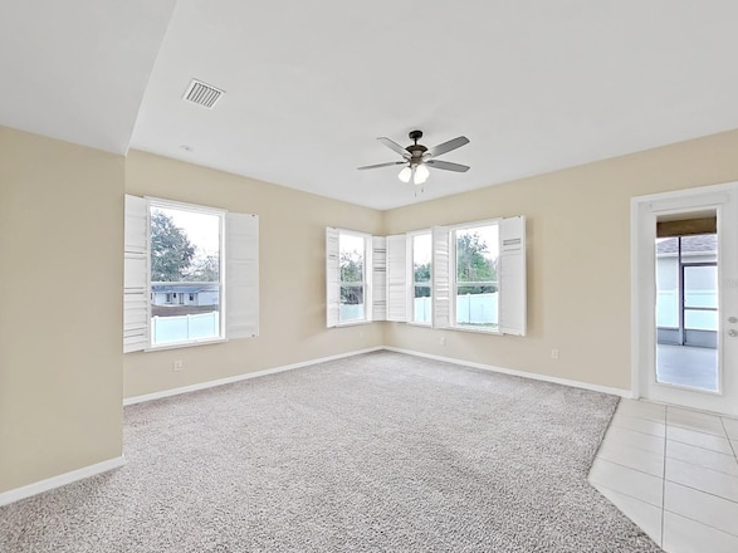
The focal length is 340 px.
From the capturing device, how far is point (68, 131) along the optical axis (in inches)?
84.2

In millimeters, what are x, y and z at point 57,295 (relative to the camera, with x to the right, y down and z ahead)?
(-2035, 131, 2197)

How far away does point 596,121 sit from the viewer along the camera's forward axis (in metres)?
3.09

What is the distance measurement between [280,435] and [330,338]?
2840 mm

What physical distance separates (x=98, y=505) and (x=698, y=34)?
178 inches

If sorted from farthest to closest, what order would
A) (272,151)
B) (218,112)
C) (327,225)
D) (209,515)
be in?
1. (327,225)
2. (272,151)
3. (218,112)
4. (209,515)

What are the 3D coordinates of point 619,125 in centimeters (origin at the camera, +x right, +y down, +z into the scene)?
(233, -141, 316)

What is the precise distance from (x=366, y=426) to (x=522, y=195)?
12.3 ft

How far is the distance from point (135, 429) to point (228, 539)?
6.22 ft

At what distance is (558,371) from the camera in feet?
14.4

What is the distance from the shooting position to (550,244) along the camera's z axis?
4.50 meters

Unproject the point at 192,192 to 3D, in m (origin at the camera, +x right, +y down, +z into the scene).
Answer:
(-2.16, -1.02, 4.16)

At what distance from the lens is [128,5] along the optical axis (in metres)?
1.29

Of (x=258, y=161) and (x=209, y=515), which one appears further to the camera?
(x=258, y=161)

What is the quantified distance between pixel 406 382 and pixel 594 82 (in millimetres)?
3645

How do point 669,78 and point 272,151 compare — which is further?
point 272,151

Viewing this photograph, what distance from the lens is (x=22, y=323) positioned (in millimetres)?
2072

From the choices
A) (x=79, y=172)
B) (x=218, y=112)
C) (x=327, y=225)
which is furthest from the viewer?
(x=327, y=225)

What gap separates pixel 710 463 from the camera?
2.43 m

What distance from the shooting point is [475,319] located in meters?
5.43

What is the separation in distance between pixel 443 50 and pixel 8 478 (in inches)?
147

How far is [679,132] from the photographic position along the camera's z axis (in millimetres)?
3319

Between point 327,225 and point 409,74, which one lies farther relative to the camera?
point 327,225
